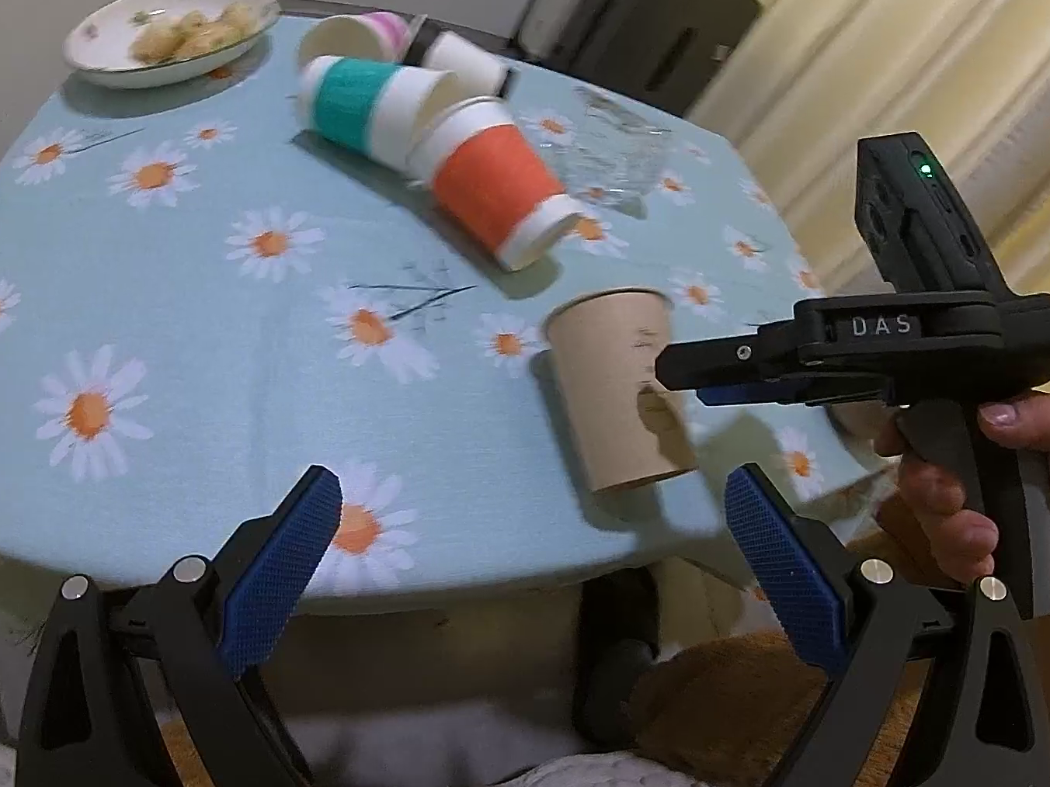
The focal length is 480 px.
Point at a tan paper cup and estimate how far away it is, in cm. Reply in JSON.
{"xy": [604, 338], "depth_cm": 21.6}
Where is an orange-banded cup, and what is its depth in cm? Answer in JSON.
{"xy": [471, 156], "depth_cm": 25.3}
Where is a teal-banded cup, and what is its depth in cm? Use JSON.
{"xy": [371, 107], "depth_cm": 24.8}
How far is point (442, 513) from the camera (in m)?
0.20
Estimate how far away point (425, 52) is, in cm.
29.8
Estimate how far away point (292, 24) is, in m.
0.36
